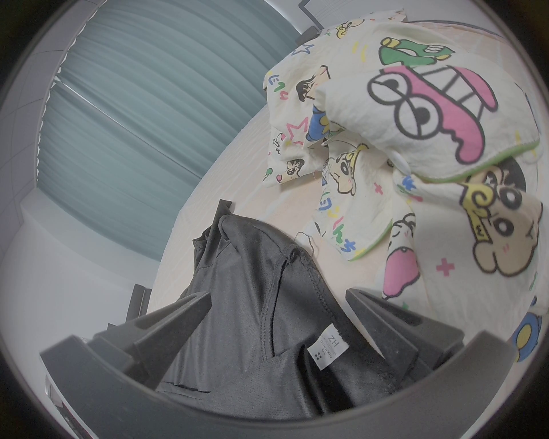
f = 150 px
Question: Where along the depth axis is pixel (275, 146), counting from the camera, in millimeters?
Answer: 216 mm.

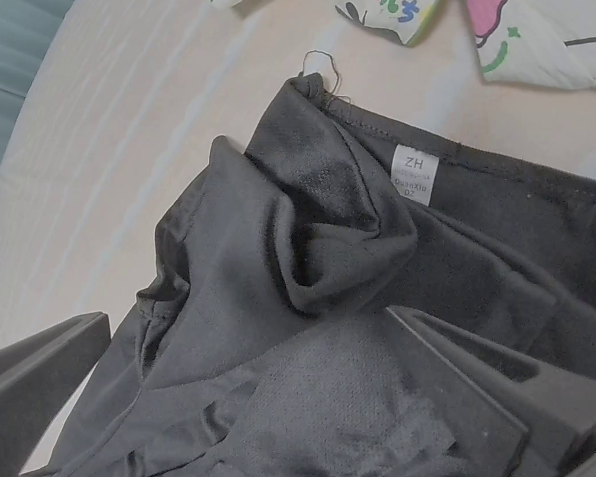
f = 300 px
Question: Where along the depth axis is pixel (484, 145), counting from the camera, in millimeters?
Answer: 118 mm.

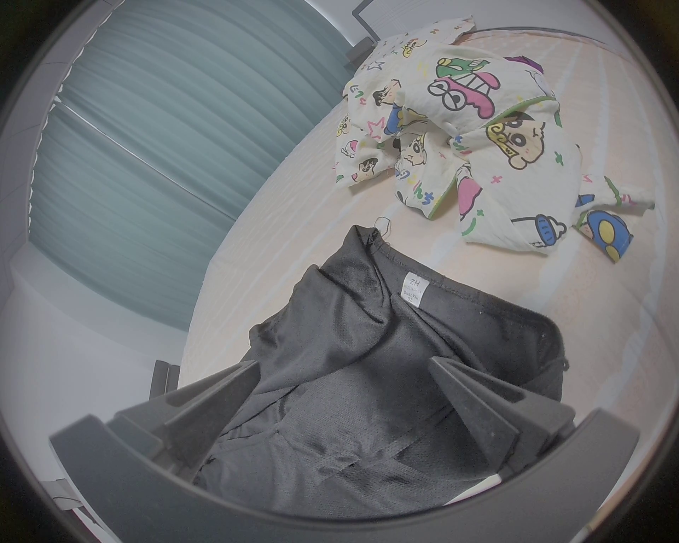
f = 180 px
Question: Where along the depth axis is pixel (393, 416), counting from the camera, in millimeters?
Answer: 92 mm.

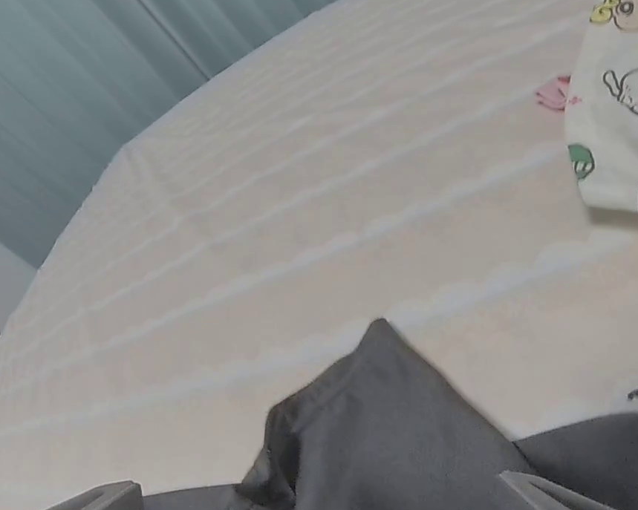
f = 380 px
Question: Where along the depth axis is pixel (307, 306), counting from the camera, in millimeters?
Answer: 241 mm.

